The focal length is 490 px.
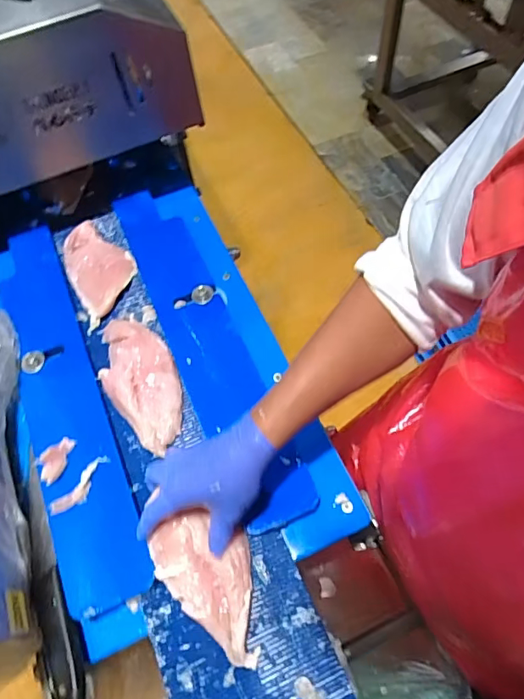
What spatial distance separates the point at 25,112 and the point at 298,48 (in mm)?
2150

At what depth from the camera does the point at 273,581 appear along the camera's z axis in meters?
0.51

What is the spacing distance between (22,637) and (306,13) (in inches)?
108.24

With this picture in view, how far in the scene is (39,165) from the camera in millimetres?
656

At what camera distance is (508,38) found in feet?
4.36

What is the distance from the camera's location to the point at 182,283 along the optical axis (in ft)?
2.25

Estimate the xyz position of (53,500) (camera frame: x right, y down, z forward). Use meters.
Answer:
(-0.229, 0.166, 0.538)

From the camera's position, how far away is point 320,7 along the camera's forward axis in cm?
243.1

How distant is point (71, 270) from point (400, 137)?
1731 millimetres

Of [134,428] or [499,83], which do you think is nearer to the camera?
[134,428]

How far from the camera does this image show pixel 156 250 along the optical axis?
0.71 m

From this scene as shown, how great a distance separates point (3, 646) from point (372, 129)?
7.141ft

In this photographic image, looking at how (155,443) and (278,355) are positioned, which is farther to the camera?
(278,355)

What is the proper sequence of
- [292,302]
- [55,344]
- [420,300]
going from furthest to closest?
[292,302]
[55,344]
[420,300]

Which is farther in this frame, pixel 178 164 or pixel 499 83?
pixel 499 83

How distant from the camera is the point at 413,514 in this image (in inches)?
14.62

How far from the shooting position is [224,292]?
68.4cm

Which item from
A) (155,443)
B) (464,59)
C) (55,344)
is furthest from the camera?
(464,59)

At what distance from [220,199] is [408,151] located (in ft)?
2.71

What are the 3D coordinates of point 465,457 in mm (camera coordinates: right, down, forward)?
(122, 65, 293)

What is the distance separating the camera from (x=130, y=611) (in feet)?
1.64

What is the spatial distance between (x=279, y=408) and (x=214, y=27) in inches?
97.27

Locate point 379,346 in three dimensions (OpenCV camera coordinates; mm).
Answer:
(103, -3, 430)
